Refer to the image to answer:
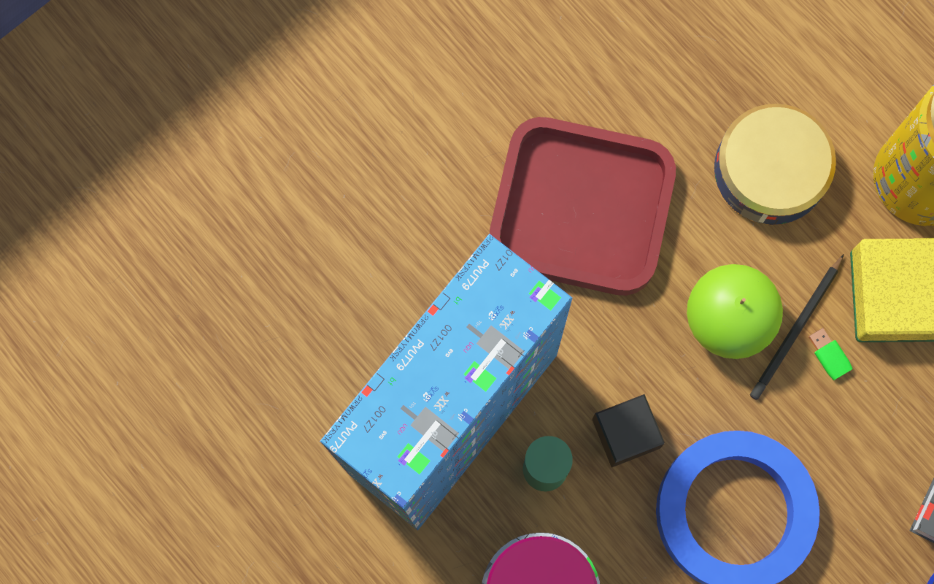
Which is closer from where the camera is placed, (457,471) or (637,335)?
(457,471)

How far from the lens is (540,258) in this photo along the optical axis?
1.182 metres

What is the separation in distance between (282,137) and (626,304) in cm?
28.7

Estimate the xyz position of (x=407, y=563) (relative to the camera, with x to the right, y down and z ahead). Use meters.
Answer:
(-0.042, 0.193, 1.140)

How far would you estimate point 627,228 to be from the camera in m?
1.186

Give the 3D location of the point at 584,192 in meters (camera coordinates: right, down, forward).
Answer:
(0.088, -0.074, 1.192)

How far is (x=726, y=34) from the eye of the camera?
1220 mm

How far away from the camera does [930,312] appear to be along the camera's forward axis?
113.8 cm

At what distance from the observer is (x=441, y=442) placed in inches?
37.34

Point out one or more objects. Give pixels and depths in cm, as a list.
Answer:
- can [774, 163]: 116.2 cm
- cylinder [547, 463]: 108.8 cm

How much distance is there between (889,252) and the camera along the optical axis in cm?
114.8

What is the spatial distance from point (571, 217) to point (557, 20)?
0.157 meters

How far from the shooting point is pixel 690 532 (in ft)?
3.671

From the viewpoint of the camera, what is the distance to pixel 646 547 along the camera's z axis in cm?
114.1

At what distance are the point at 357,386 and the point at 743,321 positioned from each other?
0.282 metres

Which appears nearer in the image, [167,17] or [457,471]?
[457,471]

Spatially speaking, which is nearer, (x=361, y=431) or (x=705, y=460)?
(x=361, y=431)

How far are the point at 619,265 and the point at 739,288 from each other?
0.336ft
